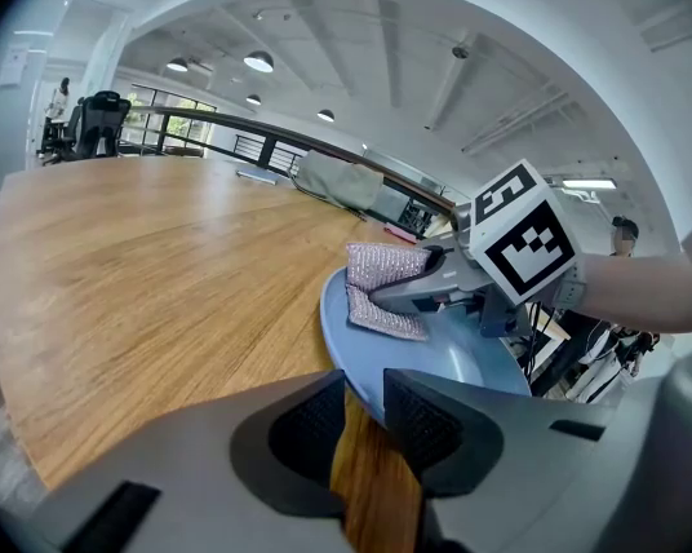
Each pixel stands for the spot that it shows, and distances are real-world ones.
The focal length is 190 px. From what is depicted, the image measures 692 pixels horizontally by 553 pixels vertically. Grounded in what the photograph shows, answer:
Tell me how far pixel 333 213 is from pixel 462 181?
19.825 feet

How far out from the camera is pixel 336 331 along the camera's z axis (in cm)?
16.4

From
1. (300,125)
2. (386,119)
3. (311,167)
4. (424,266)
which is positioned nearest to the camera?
(424,266)

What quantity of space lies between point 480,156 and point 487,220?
629.2 cm

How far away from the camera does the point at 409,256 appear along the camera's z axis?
0.647 ft

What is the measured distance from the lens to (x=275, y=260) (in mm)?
244

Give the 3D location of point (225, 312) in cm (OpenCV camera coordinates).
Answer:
(-9.9, 2.9, 14.8)

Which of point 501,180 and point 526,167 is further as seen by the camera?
point 501,180

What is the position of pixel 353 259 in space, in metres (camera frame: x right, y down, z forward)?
(0.007, -0.019, 0.207)

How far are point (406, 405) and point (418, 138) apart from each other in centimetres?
604.5

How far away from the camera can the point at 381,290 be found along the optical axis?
201 millimetres

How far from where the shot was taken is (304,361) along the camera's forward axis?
5.54 inches

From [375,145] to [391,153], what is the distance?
20.88 inches

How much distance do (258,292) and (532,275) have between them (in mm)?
232

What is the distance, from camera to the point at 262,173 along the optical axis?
70.9cm

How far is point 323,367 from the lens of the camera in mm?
142

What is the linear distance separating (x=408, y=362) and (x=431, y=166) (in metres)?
6.16

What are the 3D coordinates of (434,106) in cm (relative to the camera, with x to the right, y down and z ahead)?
(189.2, -386.9, 324.6)

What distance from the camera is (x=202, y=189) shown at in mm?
353

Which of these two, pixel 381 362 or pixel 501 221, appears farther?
pixel 381 362

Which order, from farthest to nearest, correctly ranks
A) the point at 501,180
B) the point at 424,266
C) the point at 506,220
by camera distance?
the point at 424,266 > the point at 501,180 > the point at 506,220

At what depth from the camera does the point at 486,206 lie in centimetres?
12.5

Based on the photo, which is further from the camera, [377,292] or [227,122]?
[227,122]
